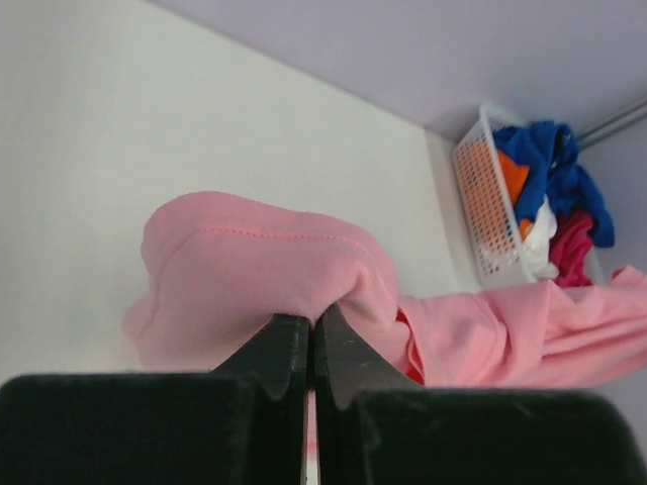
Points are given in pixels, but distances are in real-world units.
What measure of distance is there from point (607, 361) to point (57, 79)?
582mm

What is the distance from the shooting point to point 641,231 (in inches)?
31.07

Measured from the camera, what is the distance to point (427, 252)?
2.276 ft

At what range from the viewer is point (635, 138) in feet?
2.695

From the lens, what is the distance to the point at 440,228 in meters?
0.739

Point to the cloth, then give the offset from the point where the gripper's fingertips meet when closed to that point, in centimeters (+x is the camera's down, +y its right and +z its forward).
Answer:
[249, 263], offset (-1.3, -1.8, -1.8)

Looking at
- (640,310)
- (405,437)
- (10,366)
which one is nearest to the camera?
(405,437)

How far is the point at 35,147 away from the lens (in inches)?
15.75

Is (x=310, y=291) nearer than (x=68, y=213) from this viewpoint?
Yes

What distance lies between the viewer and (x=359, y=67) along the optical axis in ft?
2.245

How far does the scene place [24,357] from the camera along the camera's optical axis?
1.099 feet

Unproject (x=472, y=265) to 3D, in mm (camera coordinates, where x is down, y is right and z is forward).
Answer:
(39, 255, 756)

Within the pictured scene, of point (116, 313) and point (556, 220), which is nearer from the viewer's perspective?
point (116, 313)

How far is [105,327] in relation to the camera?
0.377 metres

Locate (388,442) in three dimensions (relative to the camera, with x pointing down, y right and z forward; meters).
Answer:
(0.014, 0.005, 0.031)

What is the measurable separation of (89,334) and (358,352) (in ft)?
1.154

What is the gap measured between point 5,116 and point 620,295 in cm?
57.5

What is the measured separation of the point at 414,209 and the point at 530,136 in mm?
243
